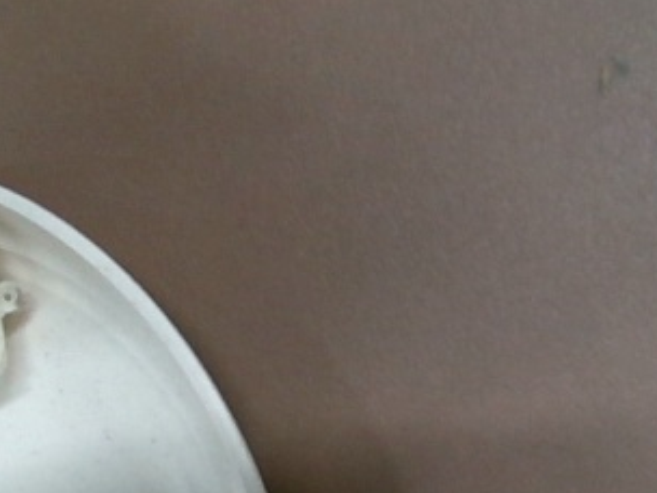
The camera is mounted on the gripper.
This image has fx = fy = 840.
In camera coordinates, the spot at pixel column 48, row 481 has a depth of 17.3 cm.
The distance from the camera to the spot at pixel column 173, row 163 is 18.1 cm.
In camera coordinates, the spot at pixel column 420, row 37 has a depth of 16.8 cm.
